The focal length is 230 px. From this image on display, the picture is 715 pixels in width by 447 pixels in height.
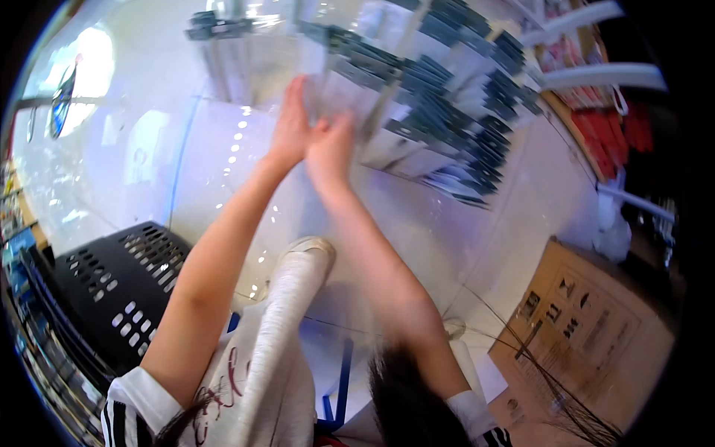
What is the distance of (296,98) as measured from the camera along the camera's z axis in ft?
0.951

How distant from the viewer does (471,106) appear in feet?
0.944

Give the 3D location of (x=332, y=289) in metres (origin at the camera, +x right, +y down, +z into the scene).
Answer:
(-0.029, 0.159, 0.536)

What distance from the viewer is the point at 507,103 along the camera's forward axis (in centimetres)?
24.2

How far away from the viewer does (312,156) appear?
0.887ft

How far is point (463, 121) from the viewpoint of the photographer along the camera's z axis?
0.271 metres

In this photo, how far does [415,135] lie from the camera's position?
0.254m

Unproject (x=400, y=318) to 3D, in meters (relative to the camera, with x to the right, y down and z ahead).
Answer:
(0.060, 0.103, 0.228)

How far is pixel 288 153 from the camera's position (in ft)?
0.949

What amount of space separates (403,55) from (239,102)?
313 millimetres

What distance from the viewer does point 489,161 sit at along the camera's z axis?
277 mm

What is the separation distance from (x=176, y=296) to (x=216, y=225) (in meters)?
0.094

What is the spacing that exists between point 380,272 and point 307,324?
1.404 feet

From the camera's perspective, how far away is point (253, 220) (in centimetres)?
26.2

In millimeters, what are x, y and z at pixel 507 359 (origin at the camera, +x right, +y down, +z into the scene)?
(573, 478, 545)
